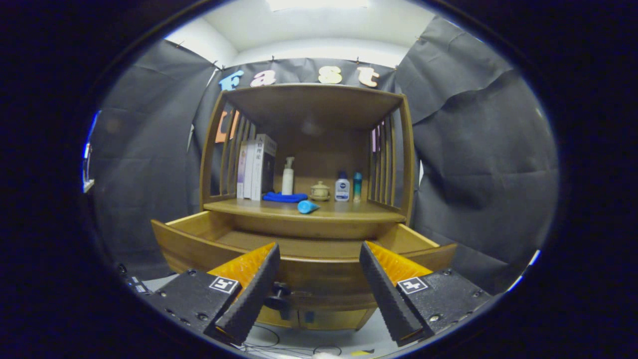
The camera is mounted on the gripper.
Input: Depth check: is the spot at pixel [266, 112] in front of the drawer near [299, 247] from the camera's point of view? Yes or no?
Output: No.
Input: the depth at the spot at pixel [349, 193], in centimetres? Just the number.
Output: 66.3
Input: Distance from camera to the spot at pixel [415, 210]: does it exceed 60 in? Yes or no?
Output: No.
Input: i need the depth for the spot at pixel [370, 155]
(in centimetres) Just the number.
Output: 67.9
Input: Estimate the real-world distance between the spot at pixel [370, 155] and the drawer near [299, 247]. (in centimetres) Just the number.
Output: 51.8
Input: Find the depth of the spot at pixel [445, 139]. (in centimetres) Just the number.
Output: 65.8
